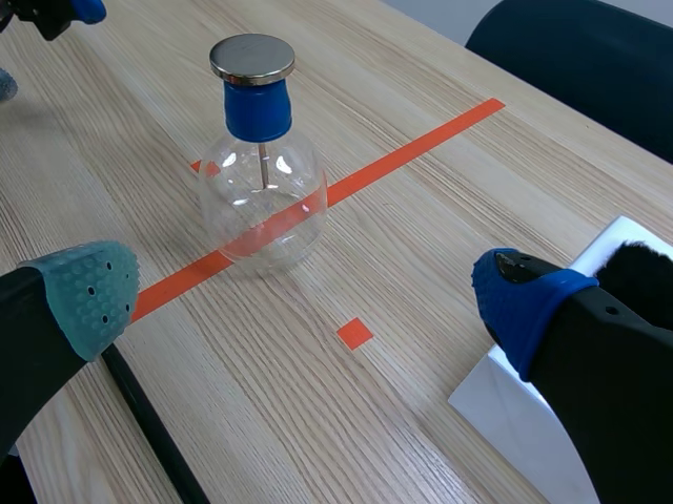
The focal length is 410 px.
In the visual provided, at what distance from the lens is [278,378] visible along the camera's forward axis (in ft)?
0.904

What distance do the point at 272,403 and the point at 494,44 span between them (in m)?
0.521

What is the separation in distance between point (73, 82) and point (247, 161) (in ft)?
1.091

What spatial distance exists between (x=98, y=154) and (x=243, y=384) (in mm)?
271

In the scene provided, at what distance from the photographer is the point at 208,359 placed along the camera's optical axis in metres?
0.280

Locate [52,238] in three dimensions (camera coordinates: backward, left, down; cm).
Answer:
(-32.9, 23.6, -0.9)

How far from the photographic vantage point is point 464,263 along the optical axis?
0.340 metres

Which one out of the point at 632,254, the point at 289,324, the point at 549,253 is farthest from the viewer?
the point at 549,253

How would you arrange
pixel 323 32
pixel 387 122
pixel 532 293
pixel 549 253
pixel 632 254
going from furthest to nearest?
pixel 323 32
pixel 387 122
pixel 549 253
pixel 632 254
pixel 532 293

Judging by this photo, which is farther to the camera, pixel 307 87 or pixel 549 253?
pixel 307 87

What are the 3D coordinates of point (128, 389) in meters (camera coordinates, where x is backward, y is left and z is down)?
(-0.262, 0.138, 0.090)

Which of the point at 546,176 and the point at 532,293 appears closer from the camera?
the point at 532,293

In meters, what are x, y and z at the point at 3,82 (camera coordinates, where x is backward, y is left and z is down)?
(-0.422, 0.353, -0.174)

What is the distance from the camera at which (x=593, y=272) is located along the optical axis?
0.241m

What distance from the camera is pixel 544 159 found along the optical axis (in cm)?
42.0

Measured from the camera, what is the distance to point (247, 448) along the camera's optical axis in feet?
0.819

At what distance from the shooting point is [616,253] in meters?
0.248

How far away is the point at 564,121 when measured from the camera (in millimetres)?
459

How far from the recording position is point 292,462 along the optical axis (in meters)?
0.247

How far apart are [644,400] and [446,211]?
0.315 metres

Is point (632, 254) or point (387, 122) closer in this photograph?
point (632, 254)

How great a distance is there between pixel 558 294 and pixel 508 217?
0.310 meters

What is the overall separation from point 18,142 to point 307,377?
0.363 metres
